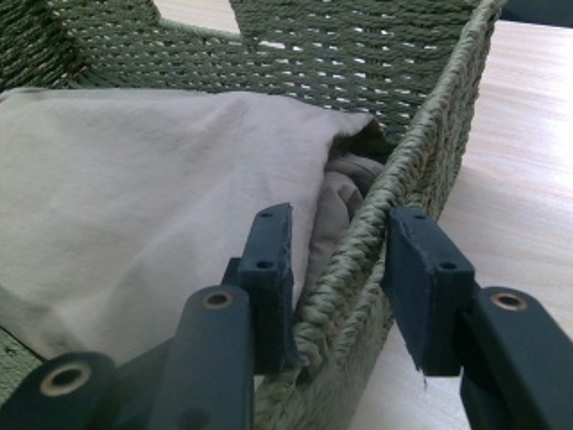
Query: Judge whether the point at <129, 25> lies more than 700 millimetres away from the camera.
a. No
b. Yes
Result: a
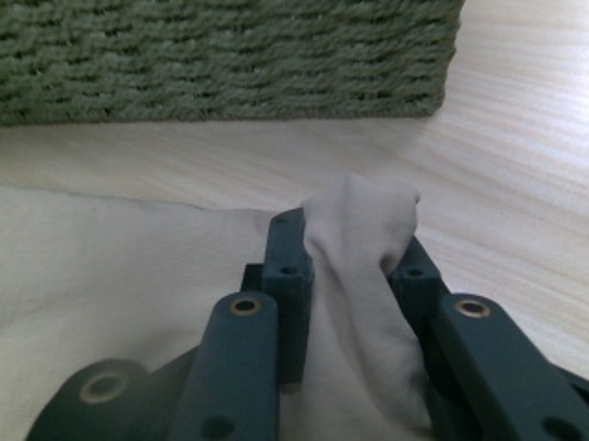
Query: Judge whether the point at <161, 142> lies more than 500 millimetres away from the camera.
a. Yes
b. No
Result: b
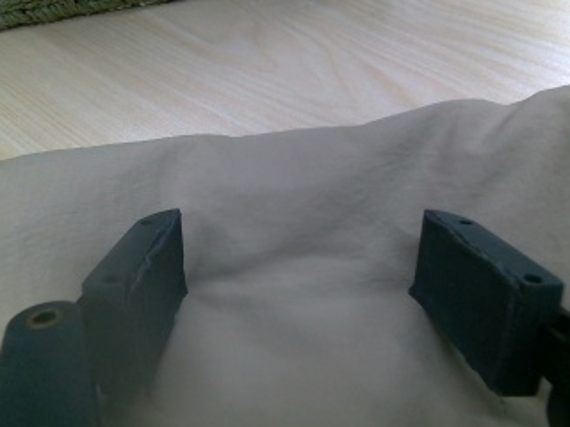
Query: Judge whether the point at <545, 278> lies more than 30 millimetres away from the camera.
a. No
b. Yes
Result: b
